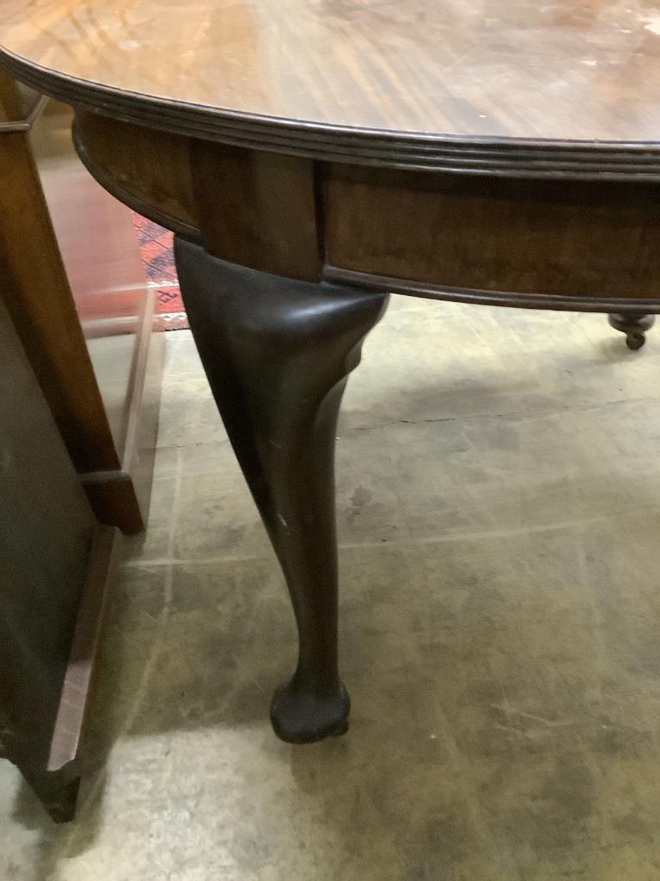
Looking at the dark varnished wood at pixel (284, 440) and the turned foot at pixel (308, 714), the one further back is the turned foot.
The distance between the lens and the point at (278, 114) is 898 mm.
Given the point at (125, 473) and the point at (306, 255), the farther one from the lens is the point at (125, 473).
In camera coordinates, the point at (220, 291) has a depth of 1041 mm.
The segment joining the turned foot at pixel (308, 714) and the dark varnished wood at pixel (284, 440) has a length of 504 mm.
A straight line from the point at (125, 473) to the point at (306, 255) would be 829 mm long.
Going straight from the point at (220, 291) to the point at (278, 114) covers 201 mm.
